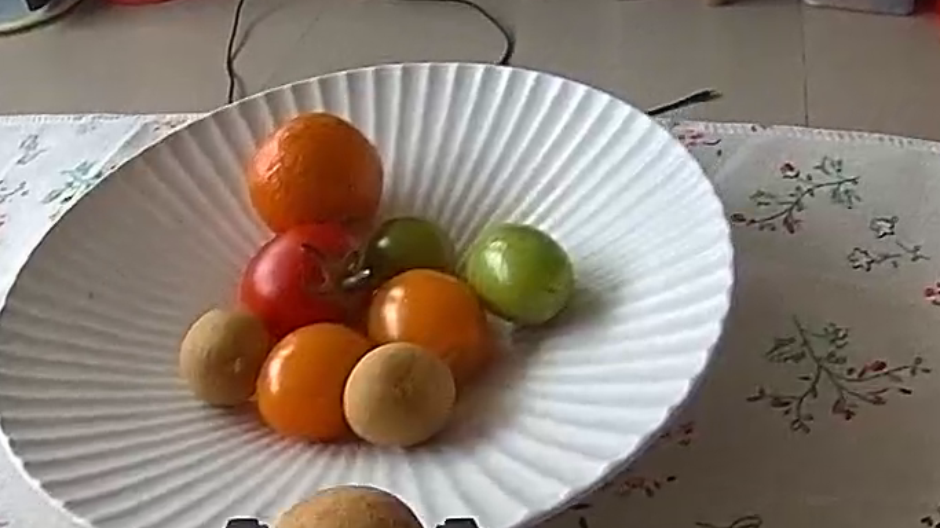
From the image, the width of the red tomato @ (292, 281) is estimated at 33 mm.
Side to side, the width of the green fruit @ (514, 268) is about 29 mm.
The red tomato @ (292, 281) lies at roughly 279 mm from the camera.
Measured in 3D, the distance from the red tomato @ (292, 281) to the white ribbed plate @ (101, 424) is 65 mm.
